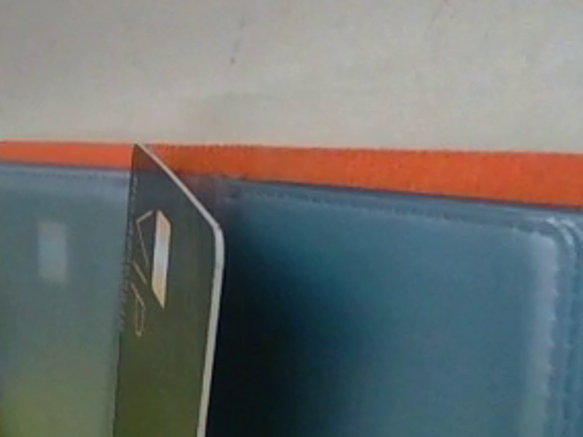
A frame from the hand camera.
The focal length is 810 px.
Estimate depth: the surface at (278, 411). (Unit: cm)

10.0cm.

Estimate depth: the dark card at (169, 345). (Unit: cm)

10.0cm.

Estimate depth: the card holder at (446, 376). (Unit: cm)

8.4cm.

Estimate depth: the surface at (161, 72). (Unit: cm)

13.3cm.

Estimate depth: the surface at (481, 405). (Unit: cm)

8.2cm.

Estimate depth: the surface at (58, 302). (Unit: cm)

13.4cm.

